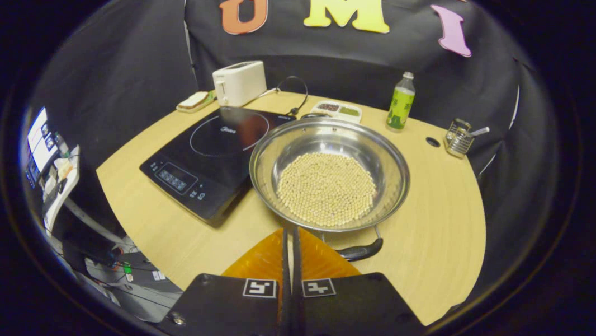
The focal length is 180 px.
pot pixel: (329, 173)
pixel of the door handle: Not in view
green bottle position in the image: (401, 101)
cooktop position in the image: (208, 159)
